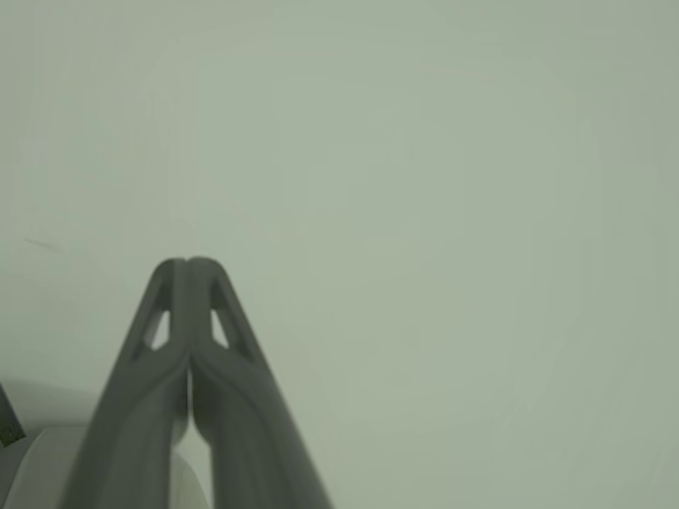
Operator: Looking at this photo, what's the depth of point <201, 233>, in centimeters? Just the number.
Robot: 64.3
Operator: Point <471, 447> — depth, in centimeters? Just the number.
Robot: 84.5
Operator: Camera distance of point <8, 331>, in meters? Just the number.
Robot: 0.727
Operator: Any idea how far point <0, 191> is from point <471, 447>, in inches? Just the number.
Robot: 27.4
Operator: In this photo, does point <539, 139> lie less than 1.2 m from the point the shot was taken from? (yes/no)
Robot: yes
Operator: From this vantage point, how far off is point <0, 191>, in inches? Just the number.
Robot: 23.0
